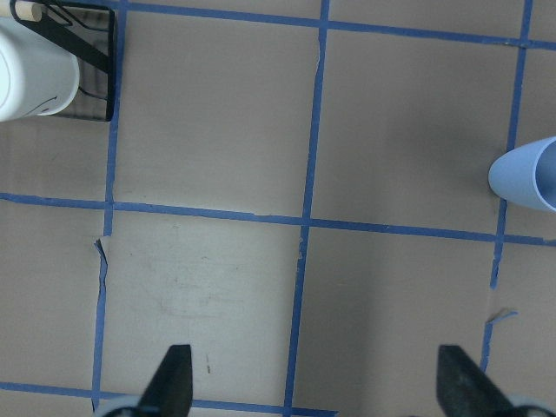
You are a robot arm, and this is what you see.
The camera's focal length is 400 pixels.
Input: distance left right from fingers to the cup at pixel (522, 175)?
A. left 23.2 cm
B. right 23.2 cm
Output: B.
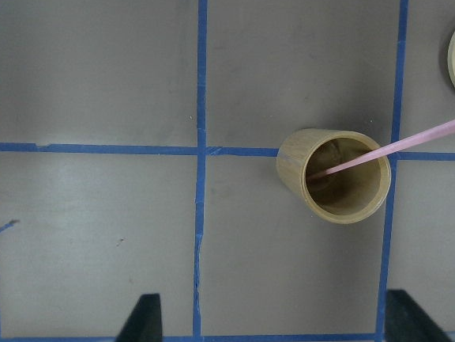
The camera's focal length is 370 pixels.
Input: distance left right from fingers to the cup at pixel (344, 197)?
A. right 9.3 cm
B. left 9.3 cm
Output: A.
